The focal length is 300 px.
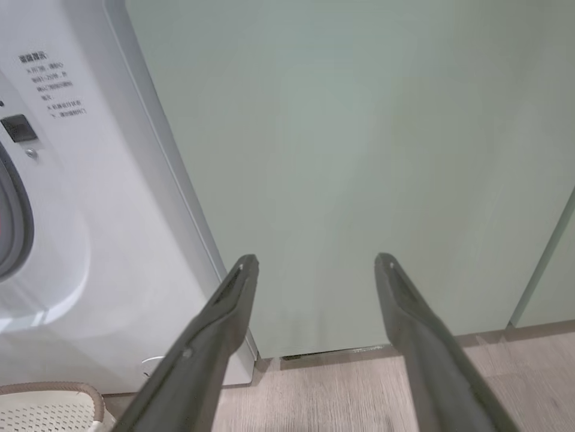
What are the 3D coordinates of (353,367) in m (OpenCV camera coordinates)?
(0.130, 0.298, 0.546)

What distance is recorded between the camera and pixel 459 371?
5.9cm

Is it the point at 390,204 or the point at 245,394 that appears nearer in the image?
the point at 390,204

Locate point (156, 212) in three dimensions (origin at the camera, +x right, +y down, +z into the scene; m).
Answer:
(-0.133, -0.003, 0.314)

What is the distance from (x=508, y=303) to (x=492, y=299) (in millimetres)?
34

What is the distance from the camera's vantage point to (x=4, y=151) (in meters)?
0.305

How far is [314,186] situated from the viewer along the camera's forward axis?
311 mm

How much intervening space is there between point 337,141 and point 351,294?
0.223 m

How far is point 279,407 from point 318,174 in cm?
44.3

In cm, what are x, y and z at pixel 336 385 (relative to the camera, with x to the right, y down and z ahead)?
(9.2, 31.9, 52.2)

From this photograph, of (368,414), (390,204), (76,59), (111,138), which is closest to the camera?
(76,59)

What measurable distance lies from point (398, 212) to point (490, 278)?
0.657 feet

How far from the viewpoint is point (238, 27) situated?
238mm

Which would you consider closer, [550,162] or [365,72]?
[365,72]

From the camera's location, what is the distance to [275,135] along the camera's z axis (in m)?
0.284

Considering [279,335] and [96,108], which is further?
[279,335]

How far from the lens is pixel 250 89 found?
0.262 m

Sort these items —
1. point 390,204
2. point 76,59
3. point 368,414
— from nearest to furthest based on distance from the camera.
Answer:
point 76,59, point 390,204, point 368,414

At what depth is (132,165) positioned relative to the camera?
28.6cm

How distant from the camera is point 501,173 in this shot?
303 mm

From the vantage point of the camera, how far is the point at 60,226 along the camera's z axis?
1.146 feet

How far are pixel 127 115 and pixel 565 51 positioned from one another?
38.5cm

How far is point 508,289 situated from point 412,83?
351mm
